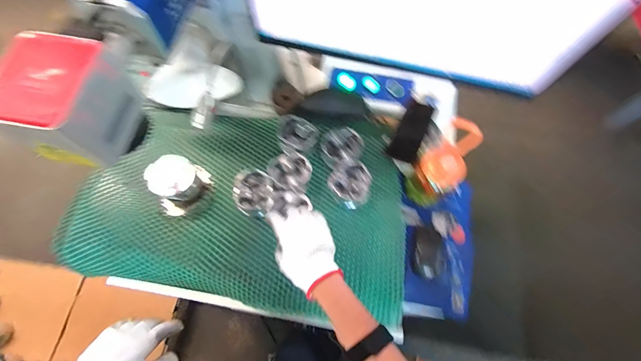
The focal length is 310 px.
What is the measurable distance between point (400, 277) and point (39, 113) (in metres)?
0.618

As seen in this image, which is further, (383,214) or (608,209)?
(608,209)

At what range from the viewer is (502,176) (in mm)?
2191

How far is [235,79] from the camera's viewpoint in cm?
61.3

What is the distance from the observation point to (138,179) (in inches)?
27.14

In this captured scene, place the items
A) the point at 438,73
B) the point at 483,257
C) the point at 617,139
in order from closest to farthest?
1. the point at 438,73
2. the point at 617,139
3. the point at 483,257

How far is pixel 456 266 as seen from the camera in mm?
651

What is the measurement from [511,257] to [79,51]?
7.694ft

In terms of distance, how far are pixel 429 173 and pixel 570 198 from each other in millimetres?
1863

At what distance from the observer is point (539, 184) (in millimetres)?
2016

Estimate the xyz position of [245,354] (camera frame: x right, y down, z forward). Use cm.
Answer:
(-29.8, 69.5, 125.4)

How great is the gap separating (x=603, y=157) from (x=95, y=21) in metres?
2.314

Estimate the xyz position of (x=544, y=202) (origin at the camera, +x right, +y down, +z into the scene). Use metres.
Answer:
(1.426, 0.139, 2.003)

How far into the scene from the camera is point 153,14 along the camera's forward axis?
47.2cm

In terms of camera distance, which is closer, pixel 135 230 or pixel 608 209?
pixel 135 230

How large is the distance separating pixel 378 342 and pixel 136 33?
0.530 m

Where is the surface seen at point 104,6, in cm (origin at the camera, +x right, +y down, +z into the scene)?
(-27.6, -22.2, 40.1)

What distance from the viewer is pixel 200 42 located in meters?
0.581

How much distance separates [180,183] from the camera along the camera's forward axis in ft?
2.018

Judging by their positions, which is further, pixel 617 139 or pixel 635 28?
pixel 617 139

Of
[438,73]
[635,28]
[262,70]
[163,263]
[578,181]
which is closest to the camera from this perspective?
[438,73]

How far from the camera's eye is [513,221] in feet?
6.847

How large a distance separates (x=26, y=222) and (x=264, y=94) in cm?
160.6
